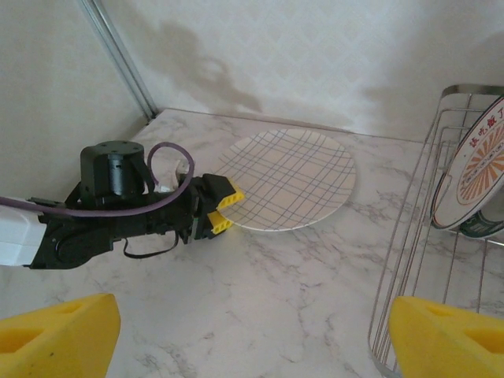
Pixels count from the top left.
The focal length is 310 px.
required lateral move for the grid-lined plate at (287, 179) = right
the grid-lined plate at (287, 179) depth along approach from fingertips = 41.5 cm
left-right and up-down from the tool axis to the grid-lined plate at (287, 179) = right 5.6 cm / down 12.8 cm
